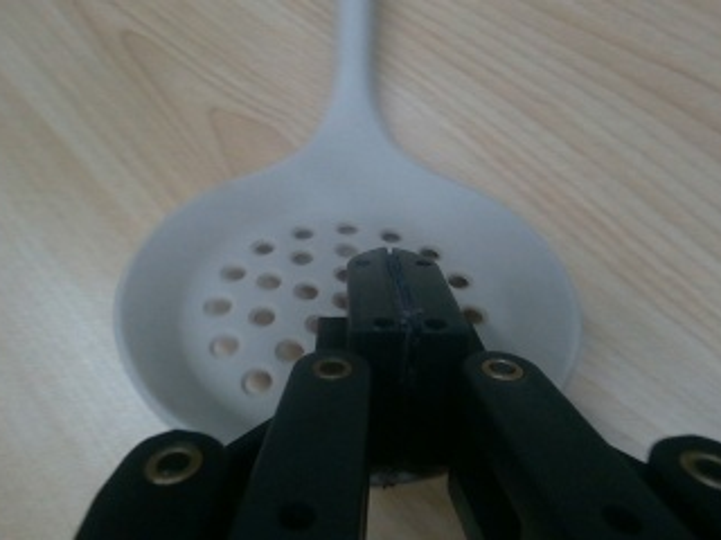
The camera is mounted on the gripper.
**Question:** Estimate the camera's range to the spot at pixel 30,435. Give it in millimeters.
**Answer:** Approx. 133 mm.

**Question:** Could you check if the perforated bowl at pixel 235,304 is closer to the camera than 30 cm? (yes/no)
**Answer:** Yes.

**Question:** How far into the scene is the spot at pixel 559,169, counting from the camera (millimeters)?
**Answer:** Approx. 162 mm.

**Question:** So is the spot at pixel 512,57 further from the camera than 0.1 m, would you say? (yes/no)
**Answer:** Yes.

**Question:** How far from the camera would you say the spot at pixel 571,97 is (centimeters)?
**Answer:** Approx. 17.3 cm.

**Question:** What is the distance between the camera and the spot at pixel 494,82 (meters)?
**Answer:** Approx. 0.177 m.

